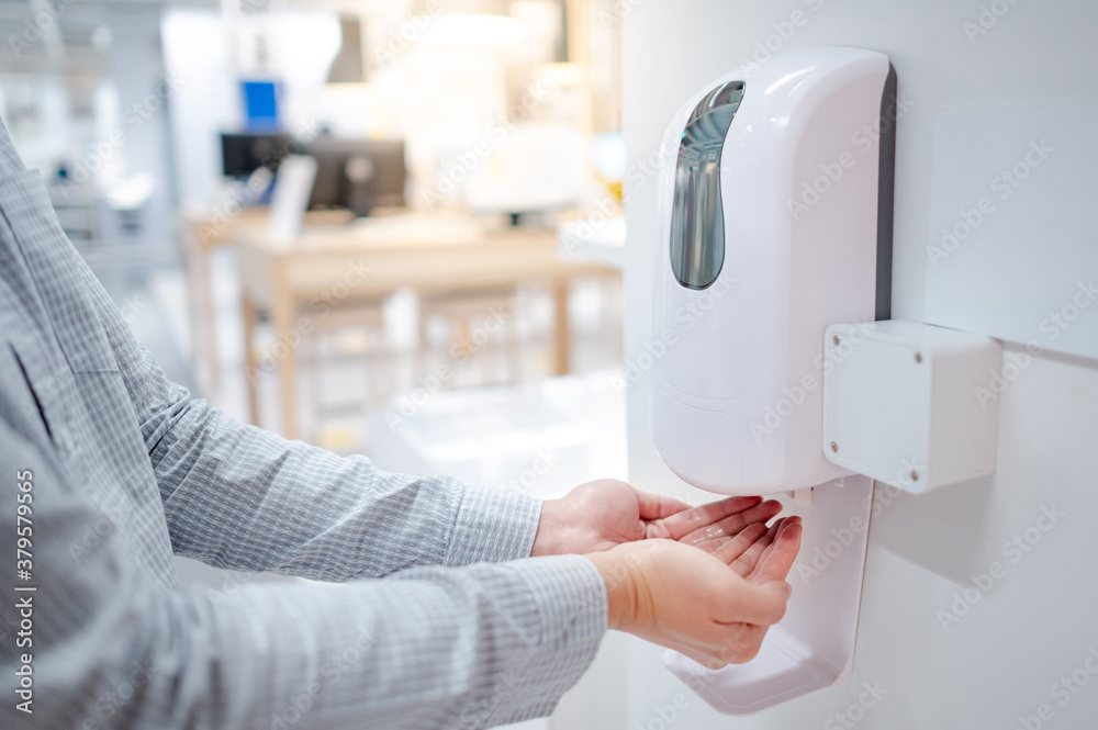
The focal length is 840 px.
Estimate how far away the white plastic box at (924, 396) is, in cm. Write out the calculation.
Edges: (823, 406), (998, 406)
Real size ≈ 10.8 cm
Size in pixels = 998 − 823 = 175 px
Depth = focal length × real size / size in pixels = 840 × 10.8 / 175 = 51.8 cm
